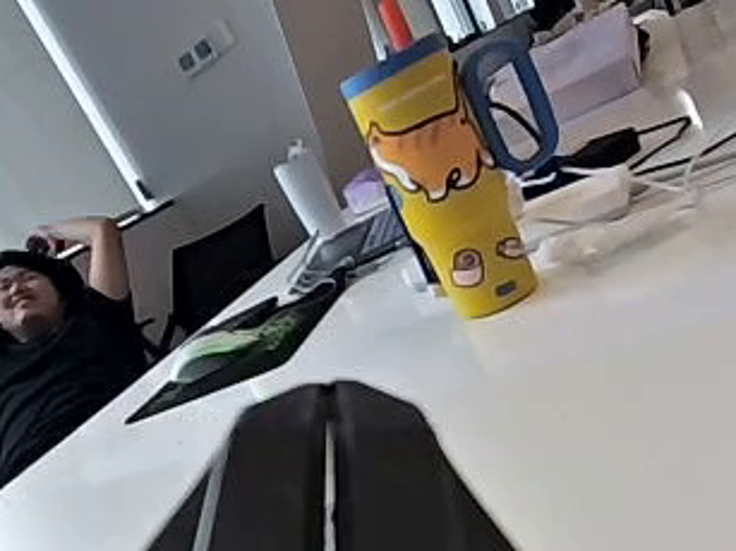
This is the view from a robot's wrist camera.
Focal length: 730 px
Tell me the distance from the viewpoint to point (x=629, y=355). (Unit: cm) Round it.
about 40 centimetres

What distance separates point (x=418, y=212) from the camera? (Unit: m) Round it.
about 0.56 metres

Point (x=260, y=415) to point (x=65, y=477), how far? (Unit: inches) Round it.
about 28 inches

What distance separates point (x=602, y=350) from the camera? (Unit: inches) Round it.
about 17 inches

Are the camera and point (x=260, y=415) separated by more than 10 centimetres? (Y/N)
N

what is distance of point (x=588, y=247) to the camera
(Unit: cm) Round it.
about 59 centimetres

